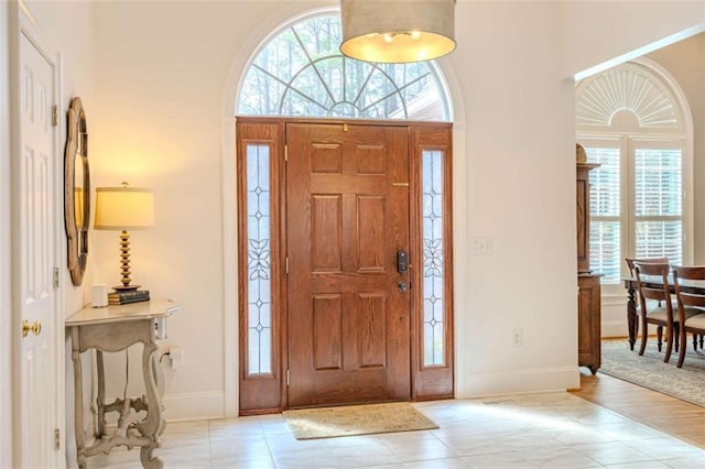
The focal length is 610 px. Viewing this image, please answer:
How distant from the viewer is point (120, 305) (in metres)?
3.61

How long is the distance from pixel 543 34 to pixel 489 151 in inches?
41.1

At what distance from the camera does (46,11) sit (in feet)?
9.02

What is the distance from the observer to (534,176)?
4773 mm

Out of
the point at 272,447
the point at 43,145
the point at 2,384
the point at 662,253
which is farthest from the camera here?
the point at 662,253

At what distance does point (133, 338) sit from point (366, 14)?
82.1 inches

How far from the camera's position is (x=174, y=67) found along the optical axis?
414 cm

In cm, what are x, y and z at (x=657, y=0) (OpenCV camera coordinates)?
(196, -150, 391)

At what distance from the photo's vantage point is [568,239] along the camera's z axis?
4.86 meters

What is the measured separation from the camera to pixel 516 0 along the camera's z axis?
185 inches

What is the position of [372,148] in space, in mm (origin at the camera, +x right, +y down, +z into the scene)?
(150, -636, 4473)

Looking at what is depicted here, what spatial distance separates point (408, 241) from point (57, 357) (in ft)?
8.17

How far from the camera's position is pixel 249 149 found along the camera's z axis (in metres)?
4.26

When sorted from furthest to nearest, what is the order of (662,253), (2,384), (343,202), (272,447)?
(662,253) > (343,202) > (272,447) > (2,384)

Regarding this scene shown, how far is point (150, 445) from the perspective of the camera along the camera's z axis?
3281 millimetres

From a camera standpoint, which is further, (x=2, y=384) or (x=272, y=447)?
(x=272, y=447)

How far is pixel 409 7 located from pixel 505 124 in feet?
8.79

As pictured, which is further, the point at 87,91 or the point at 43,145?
the point at 87,91

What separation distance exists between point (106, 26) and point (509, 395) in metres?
3.90

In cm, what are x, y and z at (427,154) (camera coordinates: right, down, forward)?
(57, -60, 459)

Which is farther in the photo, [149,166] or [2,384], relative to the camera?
[149,166]

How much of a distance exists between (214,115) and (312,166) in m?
0.77

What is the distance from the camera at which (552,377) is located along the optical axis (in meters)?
4.80
